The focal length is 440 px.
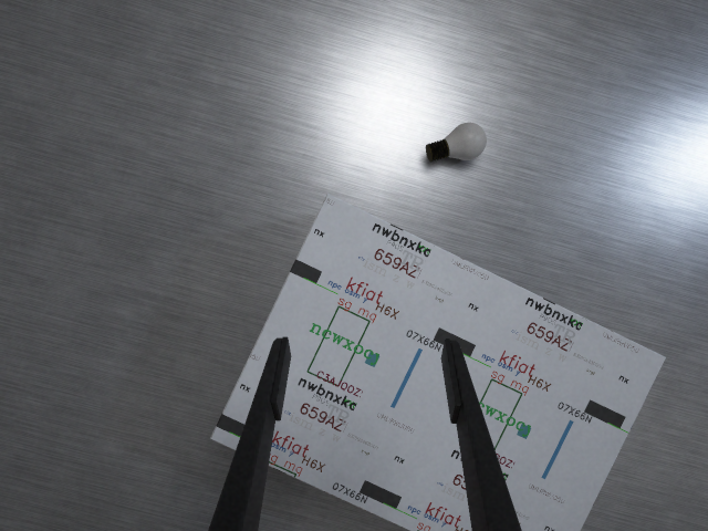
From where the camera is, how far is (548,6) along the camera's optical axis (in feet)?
1.114

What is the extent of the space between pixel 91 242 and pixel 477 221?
0.299 metres

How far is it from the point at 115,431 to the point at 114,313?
0.093m

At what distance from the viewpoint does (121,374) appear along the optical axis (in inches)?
13.39

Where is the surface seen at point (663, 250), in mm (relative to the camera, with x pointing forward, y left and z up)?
(347, -245, 12)

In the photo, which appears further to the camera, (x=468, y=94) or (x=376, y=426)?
(x=468, y=94)

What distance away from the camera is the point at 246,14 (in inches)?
13.17

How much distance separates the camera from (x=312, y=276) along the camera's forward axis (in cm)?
24.9

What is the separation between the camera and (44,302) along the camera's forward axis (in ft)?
1.106

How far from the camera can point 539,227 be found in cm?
34.4

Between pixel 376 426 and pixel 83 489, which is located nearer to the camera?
pixel 376 426

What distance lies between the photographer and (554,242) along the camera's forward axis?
1.131 ft

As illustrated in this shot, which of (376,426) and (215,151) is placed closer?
(376,426)

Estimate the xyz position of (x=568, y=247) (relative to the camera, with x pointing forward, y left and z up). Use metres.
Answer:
(0.345, -0.169, 0.014)

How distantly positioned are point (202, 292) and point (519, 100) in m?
0.288

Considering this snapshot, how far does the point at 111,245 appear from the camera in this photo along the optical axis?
0.337 m

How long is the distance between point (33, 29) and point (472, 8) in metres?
0.335
